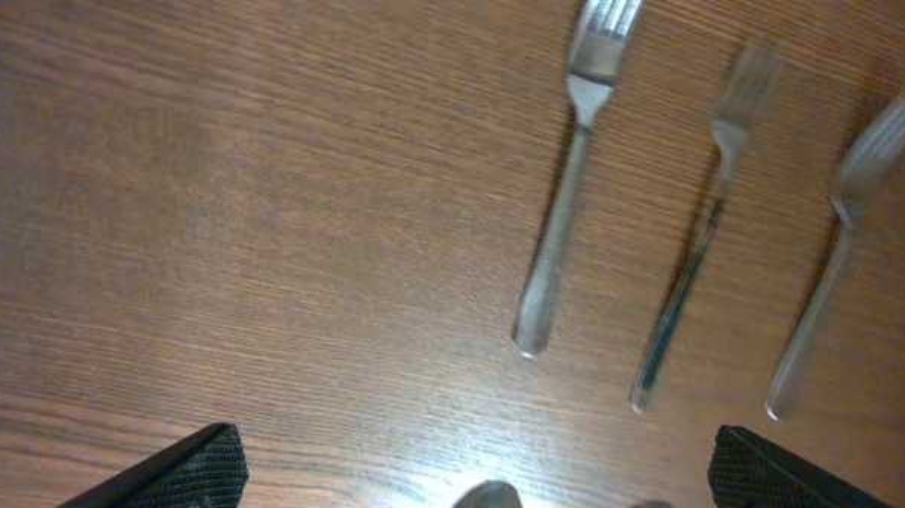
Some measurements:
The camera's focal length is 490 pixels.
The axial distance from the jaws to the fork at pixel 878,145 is 0.20 meters.
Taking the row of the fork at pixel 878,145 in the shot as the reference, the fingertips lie below it.
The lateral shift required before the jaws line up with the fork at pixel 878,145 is 0.22 meters right.
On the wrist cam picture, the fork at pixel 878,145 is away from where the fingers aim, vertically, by 0.02 meters up.
